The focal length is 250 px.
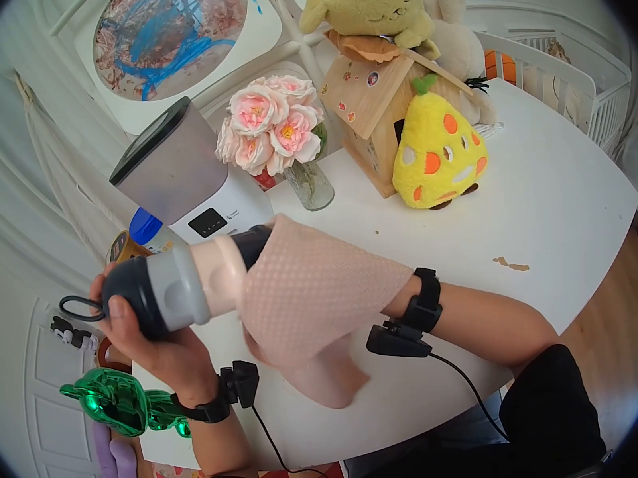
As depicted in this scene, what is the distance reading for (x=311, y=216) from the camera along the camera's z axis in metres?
0.504

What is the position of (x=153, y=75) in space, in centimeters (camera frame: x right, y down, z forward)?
(-37.5, -37.6, 37.3)

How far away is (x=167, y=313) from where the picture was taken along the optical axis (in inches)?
6.26

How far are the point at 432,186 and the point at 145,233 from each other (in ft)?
1.804

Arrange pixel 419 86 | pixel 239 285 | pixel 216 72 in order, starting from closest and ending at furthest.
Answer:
pixel 239 285, pixel 419 86, pixel 216 72

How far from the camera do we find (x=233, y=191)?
0.413m

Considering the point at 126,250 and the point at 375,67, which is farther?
the point at 126,250

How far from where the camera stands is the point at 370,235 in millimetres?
427

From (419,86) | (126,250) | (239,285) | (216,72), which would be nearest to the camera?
(239,285)

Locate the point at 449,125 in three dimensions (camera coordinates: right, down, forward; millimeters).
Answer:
(196, -167, 300)

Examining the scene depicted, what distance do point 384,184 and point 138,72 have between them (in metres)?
0.622

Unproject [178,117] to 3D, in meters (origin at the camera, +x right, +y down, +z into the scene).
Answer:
(-0.205, -0.179, 0.285)

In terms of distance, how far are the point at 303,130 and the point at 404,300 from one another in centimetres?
26.9

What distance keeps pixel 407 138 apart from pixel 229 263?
31.5 centimetres

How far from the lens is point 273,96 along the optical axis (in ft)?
0.991

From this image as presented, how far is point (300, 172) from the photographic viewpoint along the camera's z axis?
0.441 metres

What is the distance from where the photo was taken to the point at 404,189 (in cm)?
37.4

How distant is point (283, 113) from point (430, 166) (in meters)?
0.229

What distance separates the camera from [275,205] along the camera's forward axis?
1.873 feet

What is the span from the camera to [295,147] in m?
0.332

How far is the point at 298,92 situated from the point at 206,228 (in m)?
0.290

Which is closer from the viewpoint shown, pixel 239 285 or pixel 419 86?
pixel 239 285
